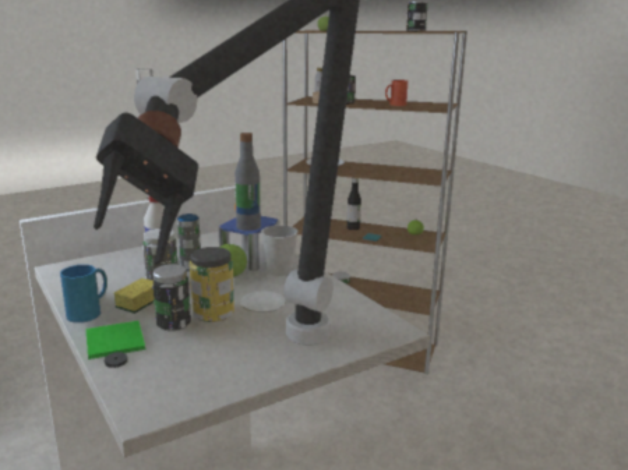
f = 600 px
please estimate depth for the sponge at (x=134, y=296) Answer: 1.23 m
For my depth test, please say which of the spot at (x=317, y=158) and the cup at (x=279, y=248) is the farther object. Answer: the cup at (x=279, y=248)
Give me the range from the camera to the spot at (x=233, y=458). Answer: 2.08 m
